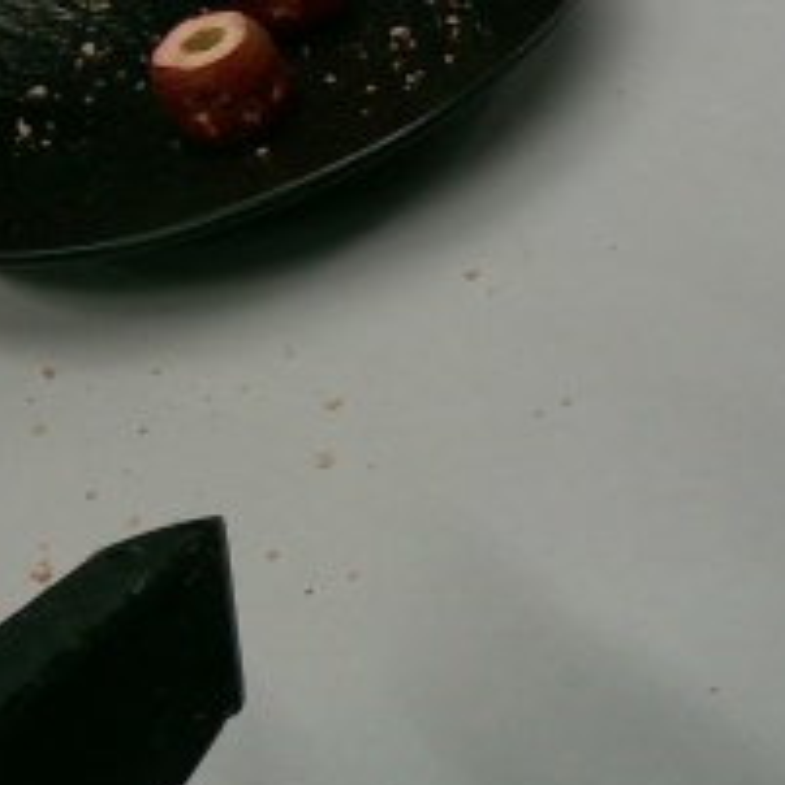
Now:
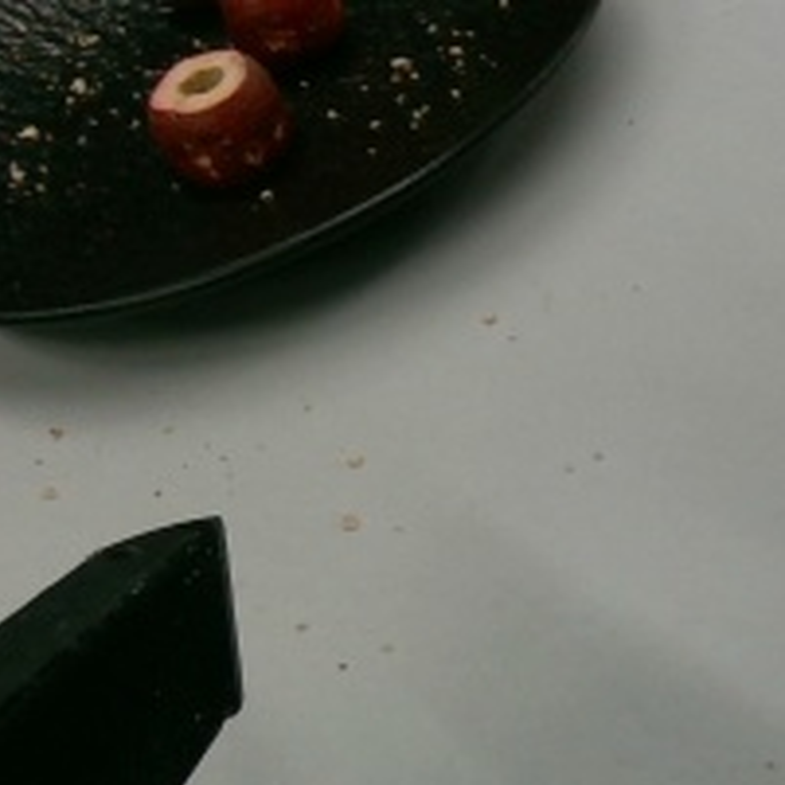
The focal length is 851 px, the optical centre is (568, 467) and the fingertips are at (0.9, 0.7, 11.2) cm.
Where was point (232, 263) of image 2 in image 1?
[222, 209]
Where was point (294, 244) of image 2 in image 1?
[286, 190]
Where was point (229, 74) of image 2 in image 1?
[230, 33]
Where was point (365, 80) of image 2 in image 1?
[364, 47]
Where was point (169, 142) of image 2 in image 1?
[170, 99]
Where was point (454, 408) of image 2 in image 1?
[434, 355]
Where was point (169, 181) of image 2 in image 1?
[169, 139]
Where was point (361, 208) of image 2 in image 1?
[352, 159]
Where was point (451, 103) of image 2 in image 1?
[443, 68]
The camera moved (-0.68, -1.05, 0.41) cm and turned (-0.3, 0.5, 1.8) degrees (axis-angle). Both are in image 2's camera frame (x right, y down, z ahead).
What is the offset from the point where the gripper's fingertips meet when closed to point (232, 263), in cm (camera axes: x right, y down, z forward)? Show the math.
Match in image 1: (222, 209)
Lens distortion: small
Without the rotation = (222, 209) rotated by (0.3, -0.5, -1.8) degrees = (205, 214)
Parallax in y = 214 - 263 = -49 px
Pixels from centre = 214 - 467 = -253 px
Depth = (focal length * move down - pixels from centre * move ahead) / parallax = (851 * (-1.05) - (-253) * 0.41) / (-49) = (-893.55 - (-103.73)) / (-49) = -789.82 / (-49) = 16.1 cm
Right of the camera = (x - centre x) * depth / focal length = (232 - 568) * 16.1 / 851 = -6.4 cm
Down from the camera = (y - centre y) * depth / focal length = (263 - 467) * 16.1 / 851 = -3.9 cm
From the fingertips = (right, down, depth) - fingertips = (-6.4, -3.9, 16.1) - (0.9, 0.7, 11.2) = (-7.3, -4.6, 4.9) cm
Is that point where the fingertips would close? no
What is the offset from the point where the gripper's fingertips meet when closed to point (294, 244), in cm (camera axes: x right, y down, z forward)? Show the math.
Match in image 1: (286, 190)
Lens distortion: small
Without the rotation = (286, 190) rotated by (0.3, -0.5, -1.8) degrees = (269, 193)
Parallax in y = 193 - 244 = -51 px
Pixels from centre = 193 - 467 = -274 px
Depth = (focal length * move down - pixels from centre * move ahead) / parallax = (851 * (-1.05) - (-274) * 0.41) / (-51) = (-893.55 - (-112.34)) / (-51) = -781.21 / (-51) = 15.3 cm
Right of the camera = (x - centre x) * depth / focal length = (294 - 568) * 15.3 / 851 = -4.9 cm
Down from the camera = (y - centre y) * depth / focal length = (244 - 467) * 15.3 / 851 = -4.0 cm
From the fingertips = (right, down, depth) - fingertips = (-4.9, -4.0, 15.3) - (0.9, 0.7, 11.2) = (-5.8, -4.7, 4.1) cm
Is that point where the fingertips would close? no
